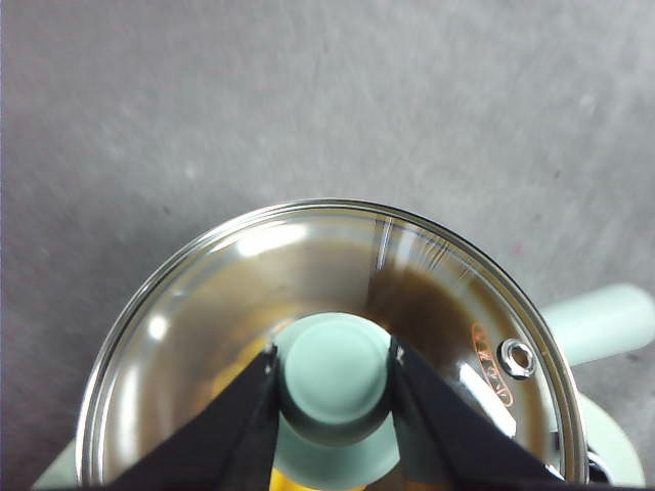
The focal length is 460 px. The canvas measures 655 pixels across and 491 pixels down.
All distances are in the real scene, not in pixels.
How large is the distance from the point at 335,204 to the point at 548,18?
45.7cm

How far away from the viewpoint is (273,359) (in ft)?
0.361

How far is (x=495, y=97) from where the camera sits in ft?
1.440

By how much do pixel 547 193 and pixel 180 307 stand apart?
33.4cm

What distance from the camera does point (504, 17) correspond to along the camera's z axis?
1.619 ft

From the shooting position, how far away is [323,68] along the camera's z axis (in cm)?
43.5

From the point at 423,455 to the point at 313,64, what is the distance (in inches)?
15.97

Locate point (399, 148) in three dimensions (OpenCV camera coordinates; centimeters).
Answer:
(5.5, -8.4, 40.0)

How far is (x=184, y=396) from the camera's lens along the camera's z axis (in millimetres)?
156

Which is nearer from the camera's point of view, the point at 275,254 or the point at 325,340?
the point at 325,340

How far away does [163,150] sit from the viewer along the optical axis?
0.374 meters

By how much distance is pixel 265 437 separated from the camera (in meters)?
0.101

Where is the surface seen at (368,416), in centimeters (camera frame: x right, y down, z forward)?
(0.8, 3.9, 10.6)

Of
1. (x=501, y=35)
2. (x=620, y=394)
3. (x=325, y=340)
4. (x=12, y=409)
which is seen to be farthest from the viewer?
(x=501, y=35)

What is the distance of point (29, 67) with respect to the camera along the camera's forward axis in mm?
401

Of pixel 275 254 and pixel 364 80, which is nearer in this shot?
pixel 275 254

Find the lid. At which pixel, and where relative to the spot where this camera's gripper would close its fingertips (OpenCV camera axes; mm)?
(308, 276), offset (-11, -18, 50)

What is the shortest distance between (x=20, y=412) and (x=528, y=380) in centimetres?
28.7
